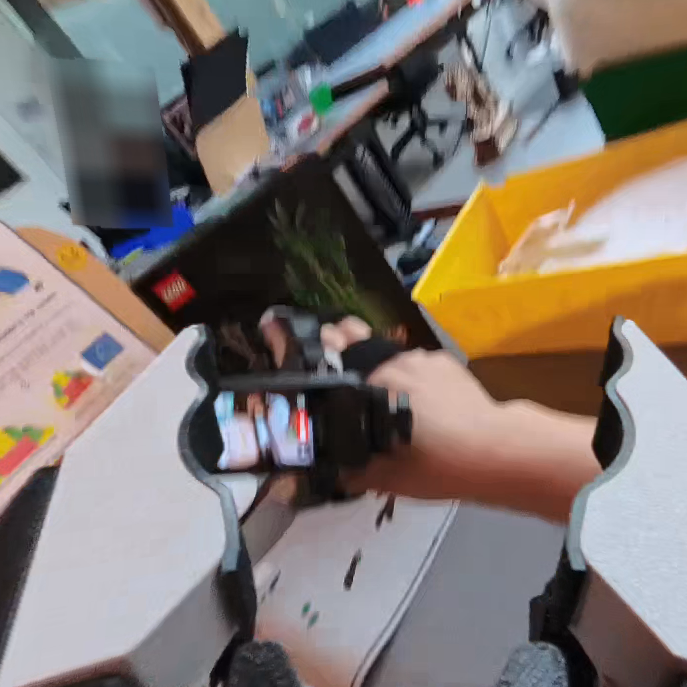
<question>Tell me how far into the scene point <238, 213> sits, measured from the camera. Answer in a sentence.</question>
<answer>Along the camera's viewing axis, point <238, 213> is 18.4 inches out.</answer>
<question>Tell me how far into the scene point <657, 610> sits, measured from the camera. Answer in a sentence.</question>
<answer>Along the camera's viewing axis, point <657, 610> is 2.3 inches out.</answer>
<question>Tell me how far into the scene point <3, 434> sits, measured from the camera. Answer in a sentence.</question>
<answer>Along the camera's viewing axis, point <3, 434> is 19.5 inches out.</answer>
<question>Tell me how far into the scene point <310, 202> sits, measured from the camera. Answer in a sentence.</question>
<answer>Along the camera's viewing axis, point <310, 202> is 18.9 inches out.</answer>
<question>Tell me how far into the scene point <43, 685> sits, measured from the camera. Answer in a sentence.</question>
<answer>Along the camera's viewing axis, point <43, 685> is 2.4 inches out.</answer>
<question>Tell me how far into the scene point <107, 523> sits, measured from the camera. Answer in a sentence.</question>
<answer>Along the camera's viewing axis, point <107, 523> is 3.2 inches out.</answer>
